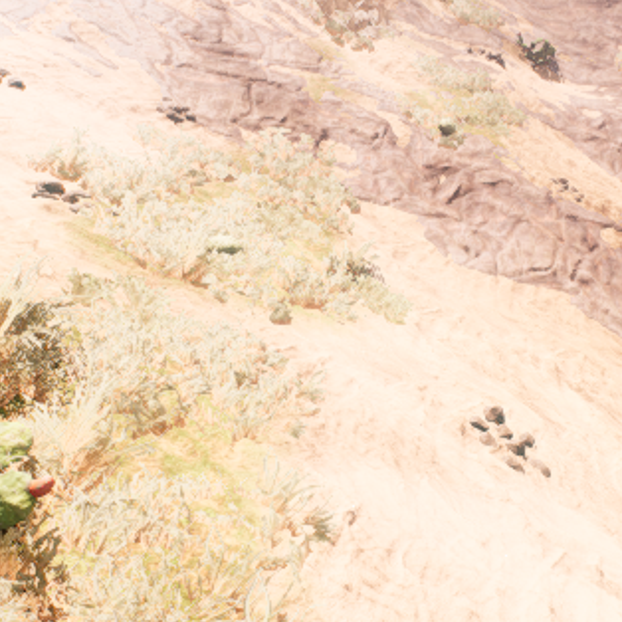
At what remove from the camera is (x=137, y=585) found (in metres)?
2.08

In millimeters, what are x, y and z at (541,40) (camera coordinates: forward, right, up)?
(12024, 4617, 5404)

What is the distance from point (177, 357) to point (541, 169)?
21.2 feet

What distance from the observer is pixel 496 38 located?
39.3 feet

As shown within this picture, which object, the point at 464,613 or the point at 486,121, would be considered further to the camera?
the point at 486,121

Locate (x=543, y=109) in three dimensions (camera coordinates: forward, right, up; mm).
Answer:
(10142, 3930, 3391)

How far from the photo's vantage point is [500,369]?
196 inches

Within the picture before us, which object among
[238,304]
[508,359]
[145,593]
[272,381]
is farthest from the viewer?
[508,359]

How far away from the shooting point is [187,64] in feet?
26.2

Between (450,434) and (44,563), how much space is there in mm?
2410

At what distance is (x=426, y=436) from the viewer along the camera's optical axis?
12.0 ft

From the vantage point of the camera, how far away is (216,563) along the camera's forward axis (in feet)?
7.14

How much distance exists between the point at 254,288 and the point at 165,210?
1205mm

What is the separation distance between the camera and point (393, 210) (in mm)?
7208

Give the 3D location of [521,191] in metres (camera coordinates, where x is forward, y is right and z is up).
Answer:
(7.48, 2.62, 1.48)

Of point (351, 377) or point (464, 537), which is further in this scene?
point (351, 377)

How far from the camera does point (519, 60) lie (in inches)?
463

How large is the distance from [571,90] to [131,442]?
11.2 metres

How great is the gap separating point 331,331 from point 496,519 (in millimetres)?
1808

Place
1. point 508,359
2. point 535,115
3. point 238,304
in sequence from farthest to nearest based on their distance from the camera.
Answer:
1. point 535,115
2. point 508,359
3. point 238,304

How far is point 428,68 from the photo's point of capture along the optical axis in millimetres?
9512

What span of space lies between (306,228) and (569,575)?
12.6 feet

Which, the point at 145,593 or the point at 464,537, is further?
the point at 464,537
